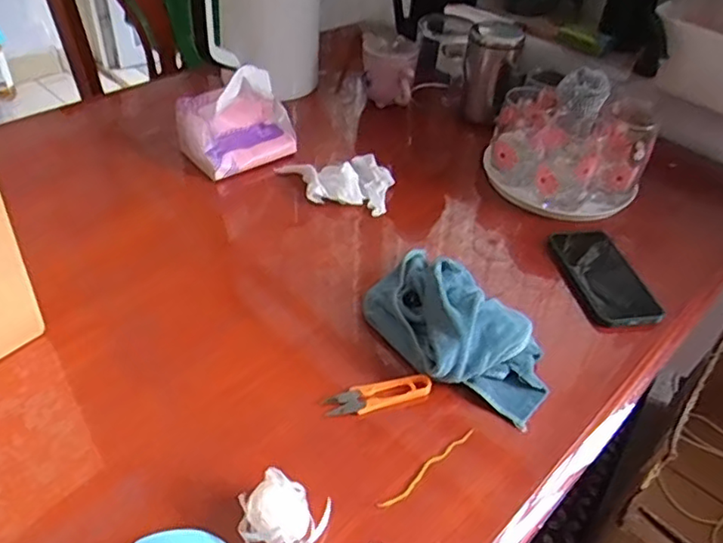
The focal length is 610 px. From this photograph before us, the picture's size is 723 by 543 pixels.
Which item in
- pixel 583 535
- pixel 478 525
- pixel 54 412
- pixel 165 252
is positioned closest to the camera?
pixel 478 525

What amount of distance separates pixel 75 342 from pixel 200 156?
27.7 centimetres

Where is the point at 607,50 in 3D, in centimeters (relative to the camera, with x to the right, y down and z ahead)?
(36.3, -32.5, 89.5)

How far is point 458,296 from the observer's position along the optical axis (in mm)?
524

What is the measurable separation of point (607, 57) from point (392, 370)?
2.113 feet

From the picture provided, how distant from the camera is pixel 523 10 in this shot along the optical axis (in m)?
1.008

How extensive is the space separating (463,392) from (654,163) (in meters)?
0.518

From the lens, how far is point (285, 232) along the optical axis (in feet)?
2.225

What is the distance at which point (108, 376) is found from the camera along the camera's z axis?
50.2 cm

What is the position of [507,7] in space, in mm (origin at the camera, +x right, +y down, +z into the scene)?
(249, -449, 1038)

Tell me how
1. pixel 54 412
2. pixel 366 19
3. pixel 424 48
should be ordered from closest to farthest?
pixel 54 412
pixel 424 48
pixel 366 19

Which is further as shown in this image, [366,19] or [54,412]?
[366,19]

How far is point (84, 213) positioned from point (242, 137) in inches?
8.05

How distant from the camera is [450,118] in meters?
0.914

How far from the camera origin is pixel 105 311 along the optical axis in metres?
0.560

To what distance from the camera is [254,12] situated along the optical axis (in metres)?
0.813

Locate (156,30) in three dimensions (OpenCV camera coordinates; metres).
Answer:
(-0.387, -0.453, 1.142)

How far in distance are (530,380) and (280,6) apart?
0.578 m

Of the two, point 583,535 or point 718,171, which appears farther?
point 718,171

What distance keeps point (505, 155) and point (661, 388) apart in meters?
0.445

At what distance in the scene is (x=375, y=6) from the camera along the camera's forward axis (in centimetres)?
112.9

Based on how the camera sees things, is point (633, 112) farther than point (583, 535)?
Yes

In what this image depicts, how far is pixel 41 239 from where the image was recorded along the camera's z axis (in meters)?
0.618
